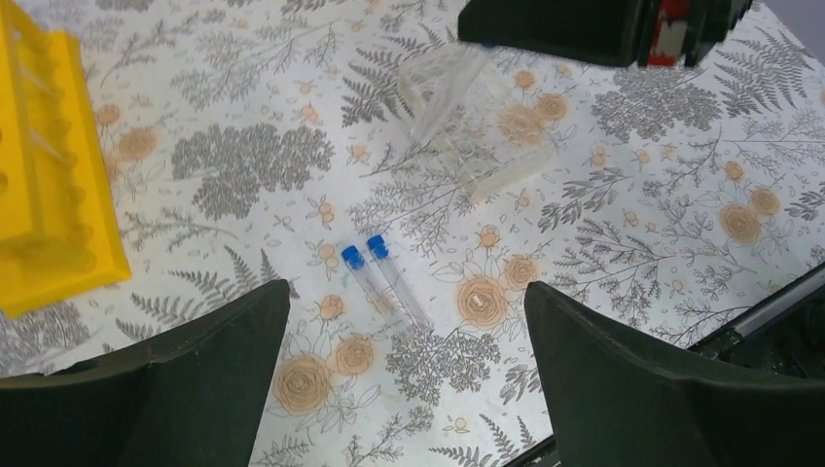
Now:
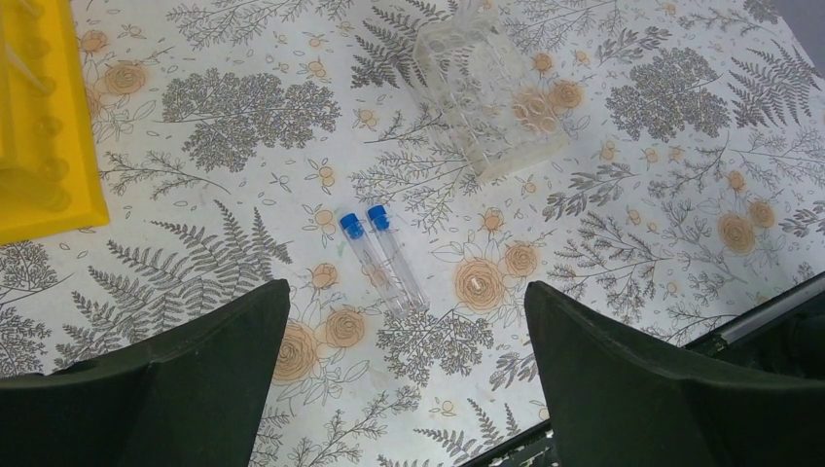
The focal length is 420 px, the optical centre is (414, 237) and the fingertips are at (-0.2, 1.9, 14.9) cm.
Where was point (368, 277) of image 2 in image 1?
[372, 304]
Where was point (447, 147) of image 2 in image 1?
[438, 172]
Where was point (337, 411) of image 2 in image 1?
[353, 436]
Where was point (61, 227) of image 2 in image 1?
[90, 286]
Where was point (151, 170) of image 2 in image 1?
[165, 225]
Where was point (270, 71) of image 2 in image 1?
[267, 121]
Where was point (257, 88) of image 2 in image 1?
[255, 137]
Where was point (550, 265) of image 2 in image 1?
[550, 275]
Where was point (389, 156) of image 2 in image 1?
[383, 186]
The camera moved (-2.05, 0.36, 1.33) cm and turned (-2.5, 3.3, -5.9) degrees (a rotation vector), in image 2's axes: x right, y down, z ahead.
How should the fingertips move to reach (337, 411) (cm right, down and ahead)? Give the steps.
Match in image 1: (353, 436)
Lens distortion: small
Without the rotation = (353, 436) rotated by (2.5, -3.3, 5.9) degrees = (310, 408)
Disparity in x = 310 - 337 = -27 px
Pixels from centre = 310 - 414 = -104 px
Depth = (focal length * move right - pixels from centre * move ahead) / disparity = (420 * (-2.05) - (-104) * 1.33) / (-27) = (-861 - (-138.32)) / (-27) = -722.68 / (-27) = 26.8 cm
Right of the camera = (x - centre x) * depth / focal length = (337 - 414) * 26.8 / 420 = -4.9 cm
Down from the camera = (y - centre y) * depth / focal length = (411 - 237) * 26.8 / 420 = 11.1 cm
From the fingertips = (right, down, depth) - fingertips = (-4.9, 11.1, 26.8) - (-0.2, 1.9, 14.9) = (-4.7, 9.2, 11.9) cm
Between the fingers? no
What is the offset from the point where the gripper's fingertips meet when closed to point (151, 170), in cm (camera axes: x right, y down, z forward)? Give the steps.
Match in image 1: (165, 225)
Lens distortion: small
Without the rotation = (165, 225) rotated by (2.5, -3.3, 5.9) degrees = (134, 178)
Disparity in x = 134 - 151 = -17 px
Pixels from centre = 134 - 414 = -280 px
Depth = (focal length * move right - pixels from centre * move ahead) / disparity = (420 * (-2.05) - (-280) * 1.33) / (-17) = (-861 - (-372.4)) / (-17) = -488.6 / (-17) = 28.7 cm
Right of the camera ≈ -18.2 cm
Down from the camera ≈ -4.7 cm
From the fingertips = (right, down, depth) - fingertips = (-18.2, -4.7, 28.7) - (-0.2, 1.9, 14.9) = (-18.0, -6.6, 13.8) cm
Between the fingers? no
